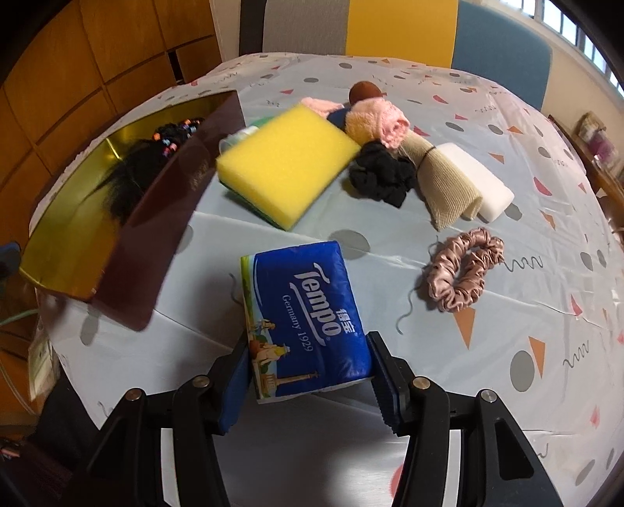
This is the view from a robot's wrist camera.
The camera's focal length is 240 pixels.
If y coordinates were measured upward from the bottom edge of the photo, which of the black scrunchie at column 380, row 176 or the mauve satin scrunchie at column 453, row 296 would have the larger y?
The black scrunchie.
If the black scrunchie at column 380, row 176 and the yellow sponge were both pushed leftward across the camera's view, which of the black scrunchie at column 380, row 176 or the yellow sponge would be in the lead?
The yellow sponge.
In the OpenGL convention, where the camera looks down the negative z axis, which object has the more negative z value, the blue tissue pack or the yellow sponge?
The yellow sponge.
With x increasing toward the image's left edge, which of the yellow sponge or the black scrunchie at column 380, row 176 has the larger x?
The yellow sponge.
